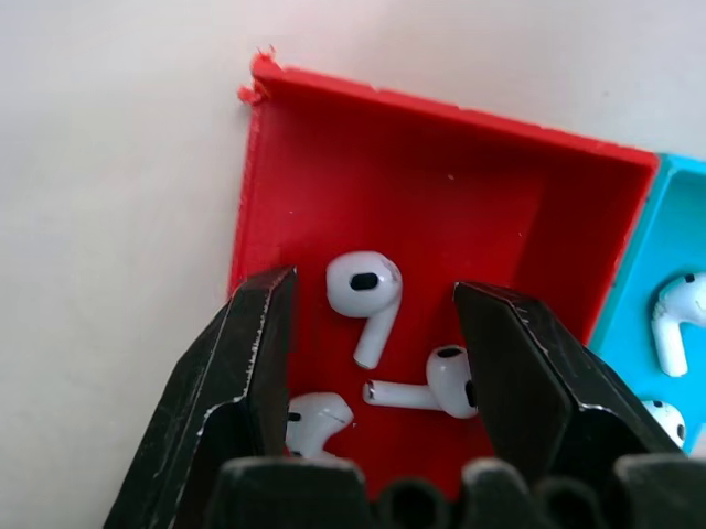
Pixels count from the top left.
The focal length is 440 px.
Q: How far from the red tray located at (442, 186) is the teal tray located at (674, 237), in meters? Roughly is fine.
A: 0.06 m
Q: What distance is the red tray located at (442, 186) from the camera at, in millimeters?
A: 103 mm
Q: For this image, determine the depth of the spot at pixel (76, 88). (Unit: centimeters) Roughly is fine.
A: 9 cm
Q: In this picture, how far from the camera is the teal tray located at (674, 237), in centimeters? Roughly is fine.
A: 11 cm
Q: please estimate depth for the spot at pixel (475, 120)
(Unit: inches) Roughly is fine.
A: 3 in
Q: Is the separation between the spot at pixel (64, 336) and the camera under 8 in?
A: yep
